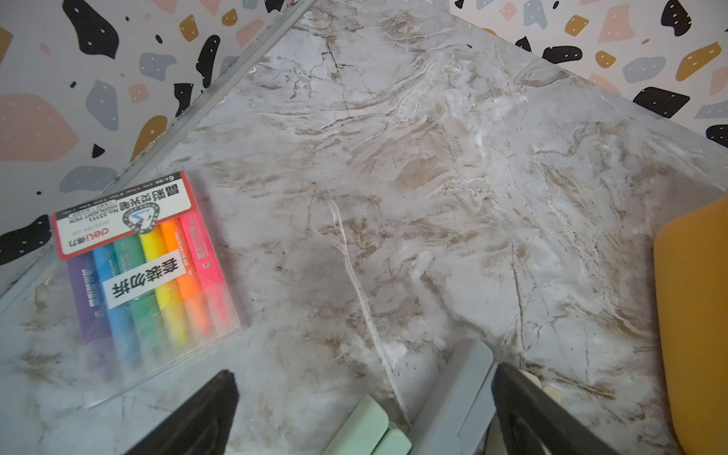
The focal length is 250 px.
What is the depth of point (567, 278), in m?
0.24
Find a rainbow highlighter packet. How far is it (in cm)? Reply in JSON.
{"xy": [152, 305], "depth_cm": 17.9}
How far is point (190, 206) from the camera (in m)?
0.20
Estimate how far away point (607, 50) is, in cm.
32.9
